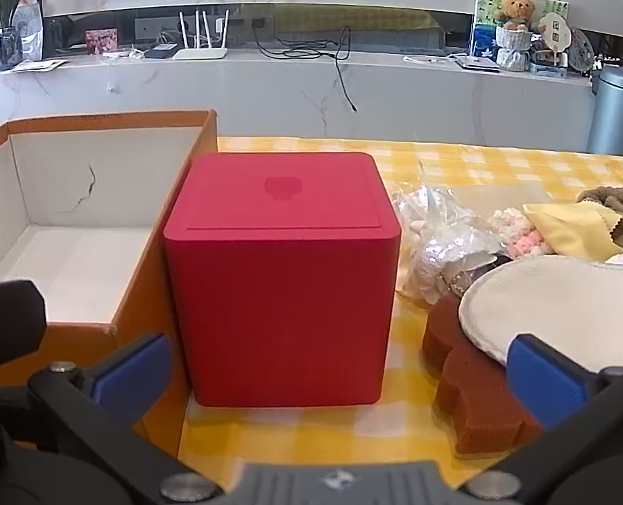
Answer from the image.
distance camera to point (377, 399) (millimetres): 296
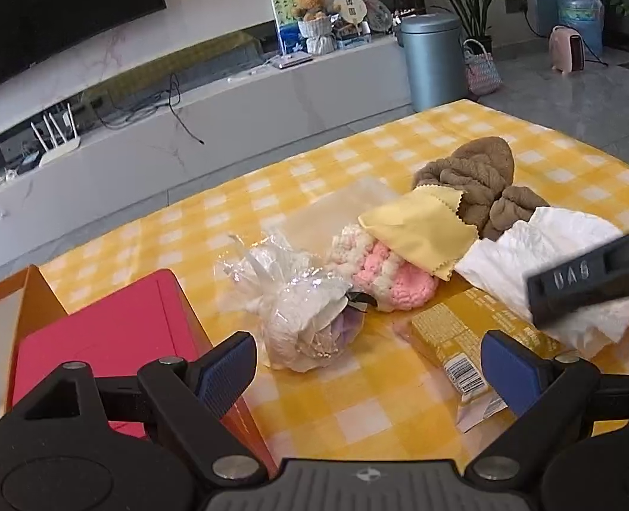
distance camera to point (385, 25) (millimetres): 1770
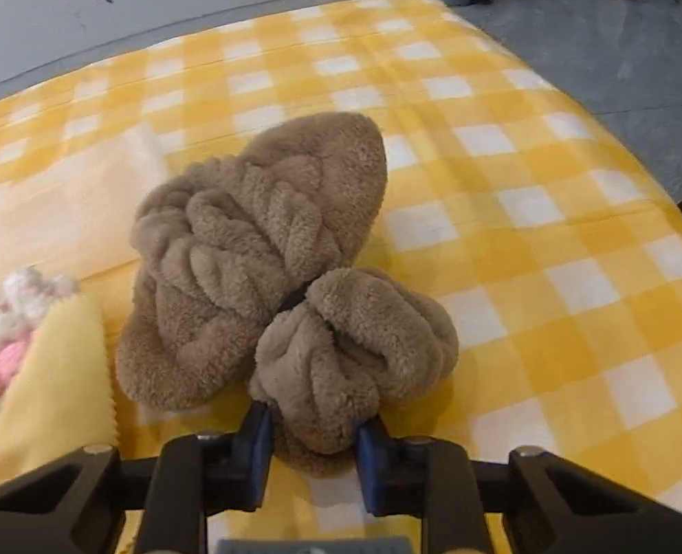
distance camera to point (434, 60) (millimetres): 337
